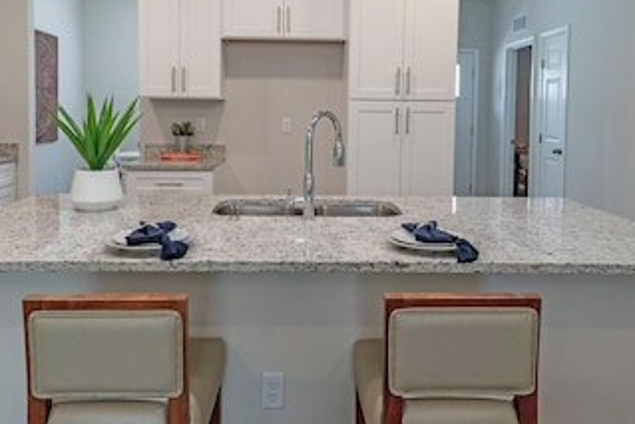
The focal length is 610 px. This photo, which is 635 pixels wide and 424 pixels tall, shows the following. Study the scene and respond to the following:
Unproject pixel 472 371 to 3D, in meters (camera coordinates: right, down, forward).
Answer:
(0.37, 0.37, 1.51)

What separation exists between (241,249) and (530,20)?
550 cm

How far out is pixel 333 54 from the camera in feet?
15.5

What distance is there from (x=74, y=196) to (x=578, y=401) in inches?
75.0

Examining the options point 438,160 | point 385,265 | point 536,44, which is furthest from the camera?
point 536,44

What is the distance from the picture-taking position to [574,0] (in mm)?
5293

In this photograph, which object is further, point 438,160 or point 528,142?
point 528,142

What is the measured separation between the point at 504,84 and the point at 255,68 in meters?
3.45

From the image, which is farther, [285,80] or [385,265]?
[285,80]

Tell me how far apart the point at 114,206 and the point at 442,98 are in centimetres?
268

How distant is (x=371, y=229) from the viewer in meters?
2.11

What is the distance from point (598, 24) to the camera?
16.1ft

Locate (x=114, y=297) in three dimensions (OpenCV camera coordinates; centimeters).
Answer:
(-46, 19, 142)

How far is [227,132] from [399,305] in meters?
3.56

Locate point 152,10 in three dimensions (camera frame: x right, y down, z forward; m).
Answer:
(-1.20, -1.46, 4.29)

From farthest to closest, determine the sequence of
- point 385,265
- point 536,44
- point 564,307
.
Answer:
point 536,44
point 564,307
point 385,265

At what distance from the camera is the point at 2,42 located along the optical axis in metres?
4.59

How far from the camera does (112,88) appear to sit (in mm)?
7707

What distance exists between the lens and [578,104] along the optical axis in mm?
5304

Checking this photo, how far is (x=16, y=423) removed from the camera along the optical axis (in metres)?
1.97

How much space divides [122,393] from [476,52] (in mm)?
6794

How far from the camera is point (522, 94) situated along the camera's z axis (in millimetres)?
6802

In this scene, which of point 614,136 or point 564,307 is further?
point 614,136
